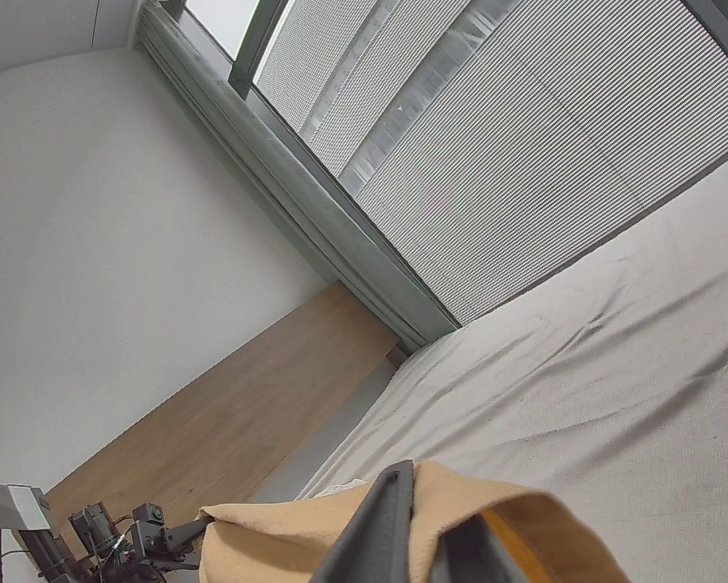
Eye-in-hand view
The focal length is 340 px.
In terms of distance from the camera, does the point at column 564, row 124 exceed the point at column 364, row 302? Yes or no?
Answer: No
depth of the point at column 225, row 236
Answer: 1.477 metres
Which is more close to camera, the point at column 155, row 225 or the point at column 159, row 388?
Answer: The point at column 159, row 388
How far does the camera sit from the point at column 451, row 148?
Answer: 1.123 metres
How far does the camera sit from the point at column 617, row 292?
Answer: 0.547 metres
Kindly provide the distance between the point at column 225, row 236 and the point at column 564, row 124.
Answer: 1.386 metres
How distant is the point at column 617, row 292 from the point at column 451, row 148?
Answer: 0.789 metres
